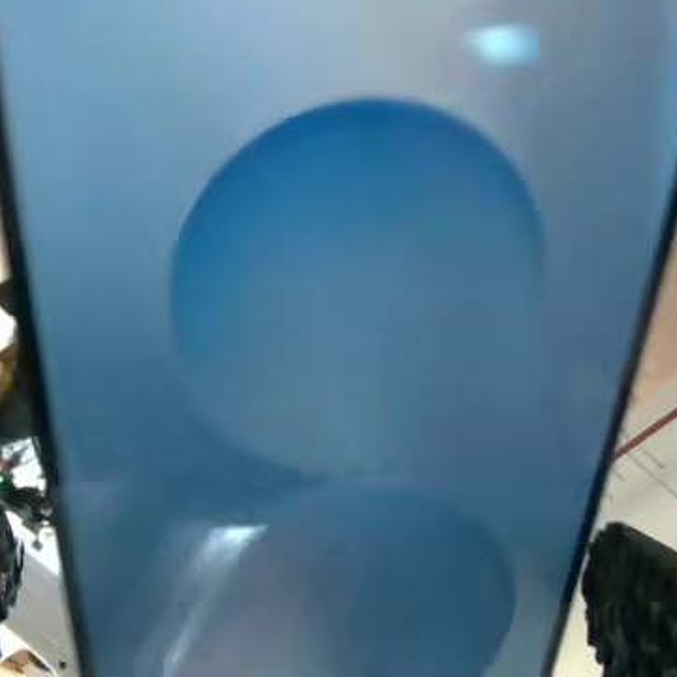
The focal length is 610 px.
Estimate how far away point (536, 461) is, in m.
0.090
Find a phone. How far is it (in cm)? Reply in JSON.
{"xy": [343, 190], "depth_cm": 6.9}
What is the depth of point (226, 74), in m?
0.061
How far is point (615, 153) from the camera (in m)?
0.073
